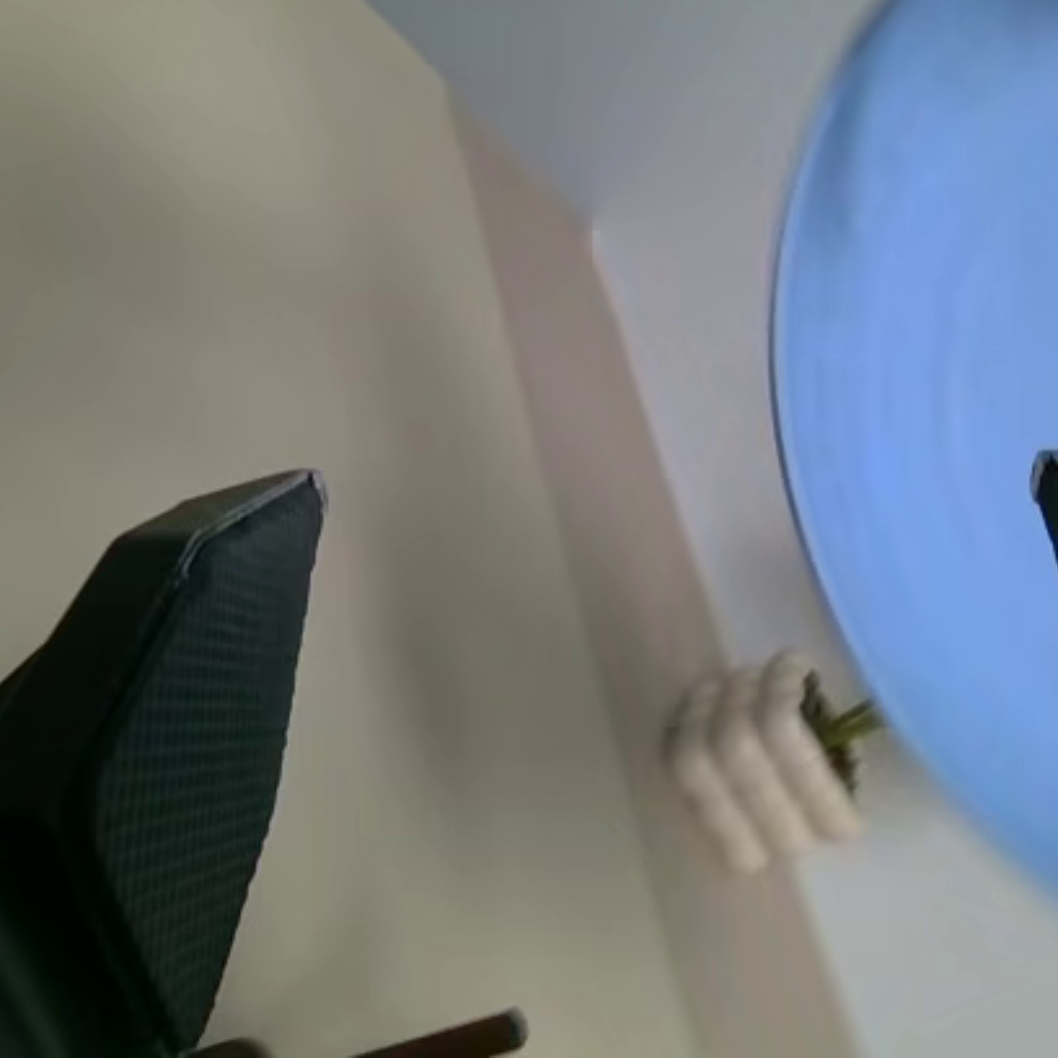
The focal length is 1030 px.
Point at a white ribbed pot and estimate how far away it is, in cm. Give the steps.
Pixel: (761, 756)
Endpoints: (678, 791), (817, 743)
Apparent size = √((817 - 678)² + (791 - 743)²) = 147 px
Real size ≈ 7.8 cm
Depth = focal length × real size / apparent size = 1030 × 7.8 / 147 = 54.7 cm
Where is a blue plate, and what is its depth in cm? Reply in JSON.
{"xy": [1007, 334], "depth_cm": 19.4}
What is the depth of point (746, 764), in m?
0.535
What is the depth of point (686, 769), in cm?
54.0
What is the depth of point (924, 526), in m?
0.184
